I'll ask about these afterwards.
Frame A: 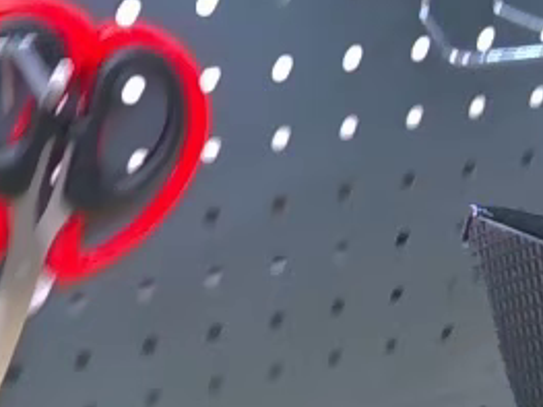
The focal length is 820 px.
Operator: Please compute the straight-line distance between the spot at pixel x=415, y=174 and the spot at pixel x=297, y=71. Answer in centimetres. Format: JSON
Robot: {"result_cm": 6}
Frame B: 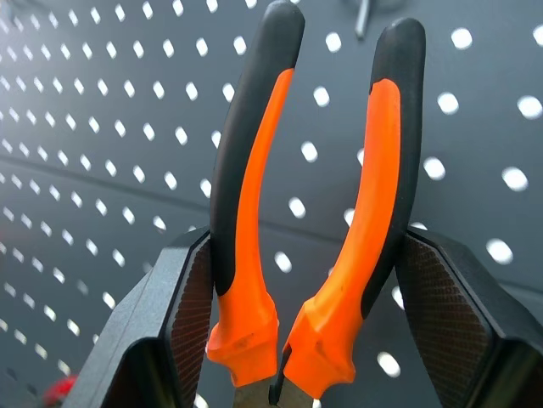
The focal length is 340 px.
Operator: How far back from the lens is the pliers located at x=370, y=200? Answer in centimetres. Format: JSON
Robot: {"result_cm": 8}
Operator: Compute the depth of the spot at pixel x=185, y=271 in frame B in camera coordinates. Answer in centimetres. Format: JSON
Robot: {"result_cm": 7}
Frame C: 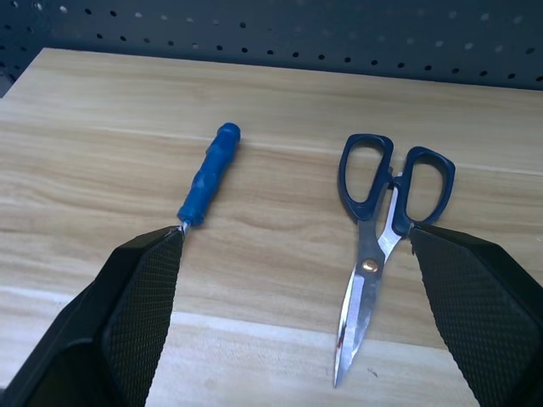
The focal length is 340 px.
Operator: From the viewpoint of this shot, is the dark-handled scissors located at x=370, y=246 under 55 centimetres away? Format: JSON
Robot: {"result": true}
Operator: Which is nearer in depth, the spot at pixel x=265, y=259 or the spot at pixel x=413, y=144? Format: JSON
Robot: {"result": "spot at pixel x=265, y=259"}
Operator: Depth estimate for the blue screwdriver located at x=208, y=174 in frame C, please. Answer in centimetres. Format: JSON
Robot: {"result_cm": 26}
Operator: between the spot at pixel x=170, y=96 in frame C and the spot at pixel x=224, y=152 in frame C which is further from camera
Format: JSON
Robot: {"result": "spot at pixel x=170, y=96 in frame C"}
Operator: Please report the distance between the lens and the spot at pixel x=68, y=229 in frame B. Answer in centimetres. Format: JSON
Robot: {"result_cm": 21}
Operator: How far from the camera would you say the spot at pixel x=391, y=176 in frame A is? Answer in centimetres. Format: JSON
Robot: {"result_cm": 28}
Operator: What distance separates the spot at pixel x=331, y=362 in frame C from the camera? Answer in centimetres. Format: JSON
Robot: {"result_cm": 21}
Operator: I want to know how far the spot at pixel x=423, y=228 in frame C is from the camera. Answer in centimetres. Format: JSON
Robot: {"result_cm": 10}
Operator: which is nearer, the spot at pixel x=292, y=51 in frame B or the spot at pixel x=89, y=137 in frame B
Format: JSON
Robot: {"result": "spot at pixel x=292, y=51 in frame B"}
